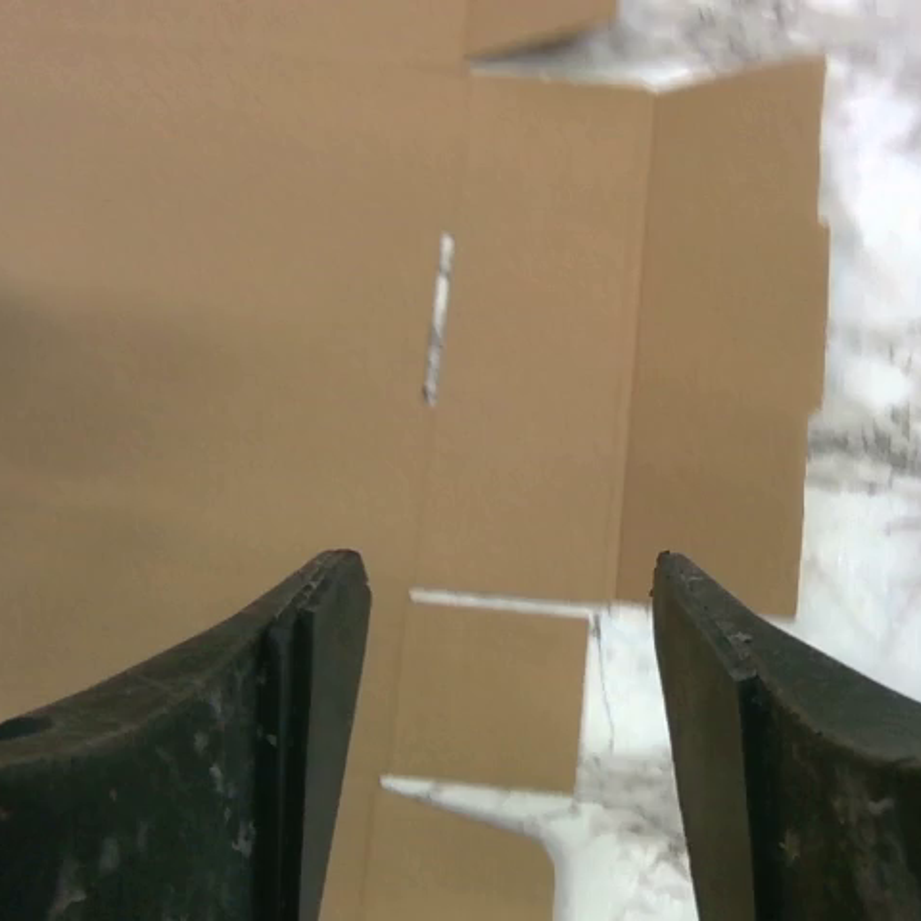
**Question:** Moving the cardboard located at column 87, row 212 horizontally to reach the slit located at column 444, row 269: right or left?
**Answer:** Right.

**Question:** Would going 0.3m forward leave the gripper's fingertips short of the slit located at column 444, row 269? Yes or no?
**Answer:** No.

**Question:** Hey, if I nudge the gripper 0.09m forward, are the fingertips going to end up past the cardboard located at column 87, row 212? Yes or no?
**Answer:** No.

